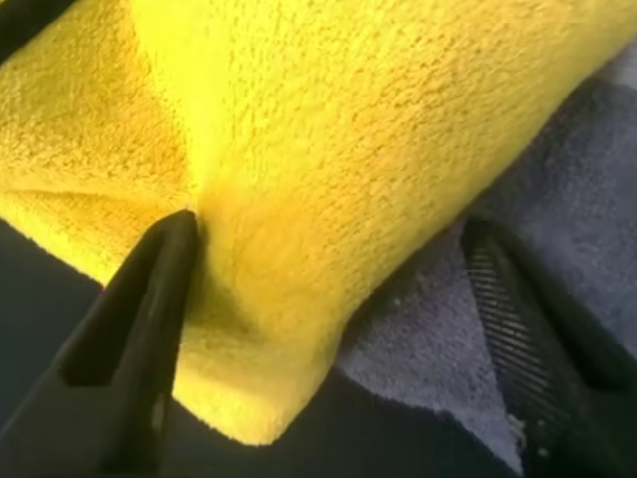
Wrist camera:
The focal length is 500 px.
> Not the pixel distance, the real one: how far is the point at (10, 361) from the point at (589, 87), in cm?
30.0 cm.
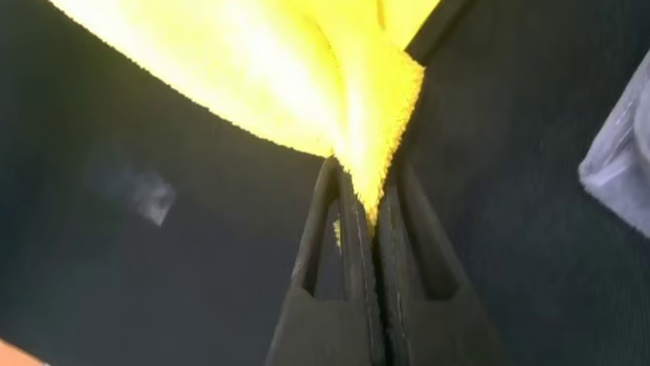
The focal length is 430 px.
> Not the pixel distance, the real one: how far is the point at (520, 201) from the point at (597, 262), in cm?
4.5 cm.
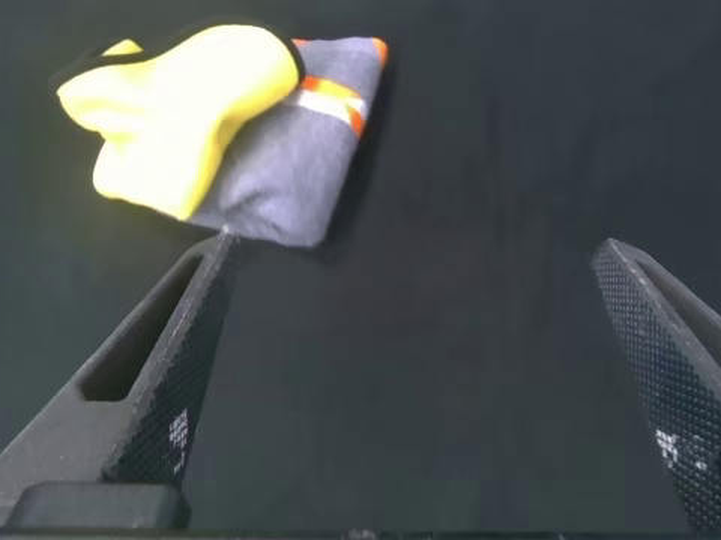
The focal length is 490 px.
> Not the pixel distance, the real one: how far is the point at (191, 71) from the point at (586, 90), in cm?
34.3 cm.
